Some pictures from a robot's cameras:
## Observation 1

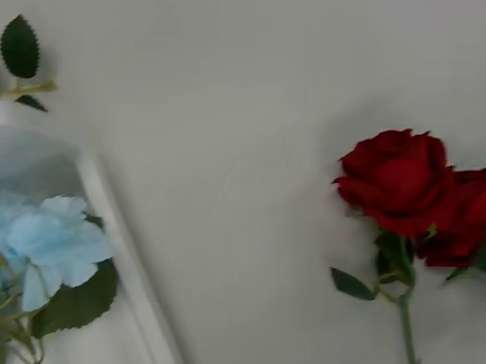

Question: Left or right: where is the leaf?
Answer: left

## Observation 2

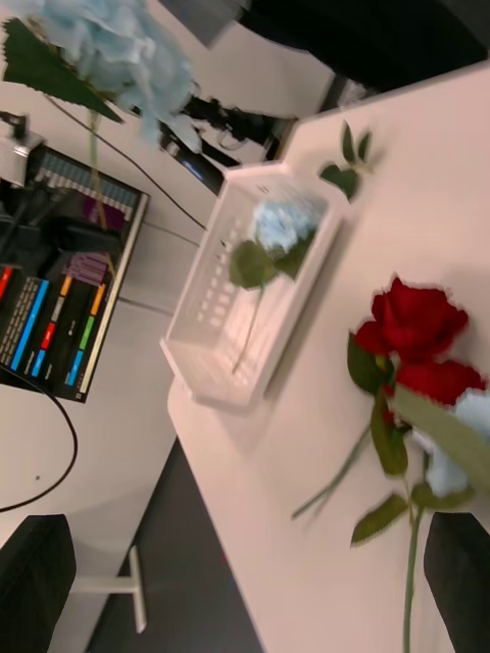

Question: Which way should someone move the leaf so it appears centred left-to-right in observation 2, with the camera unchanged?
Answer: left

